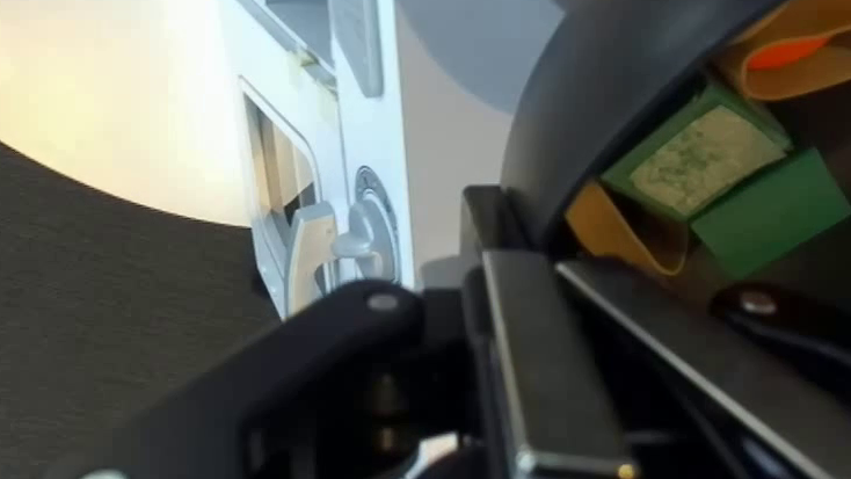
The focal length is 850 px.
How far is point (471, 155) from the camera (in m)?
0.287
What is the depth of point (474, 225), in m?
0.155
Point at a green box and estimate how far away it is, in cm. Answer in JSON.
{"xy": [788, 204], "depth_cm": 18.1}
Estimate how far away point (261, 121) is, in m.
0.612
